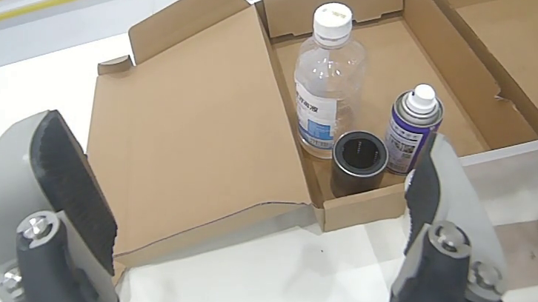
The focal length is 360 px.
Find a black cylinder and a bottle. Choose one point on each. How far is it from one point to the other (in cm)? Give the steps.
Black cylinder: pixel (358, 150), depth ≈ 34.2 cm
Bottle: pixel (331, 64), depth ≈ 29.8 cm
Gap in the image plane ≈ 8.5 cm
Depth gap = 34.2 - 29.8 = 4.4 cm
Distance = sqrt(gap in the image plane^2 + depth gap^2) = sqrt(8.5^2 + 4.4^2) = 9.6 cm
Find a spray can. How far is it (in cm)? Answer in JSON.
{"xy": [417, 109], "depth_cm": 30.8}
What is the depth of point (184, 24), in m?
0.52
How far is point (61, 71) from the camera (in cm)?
58.2
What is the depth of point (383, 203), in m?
0.32
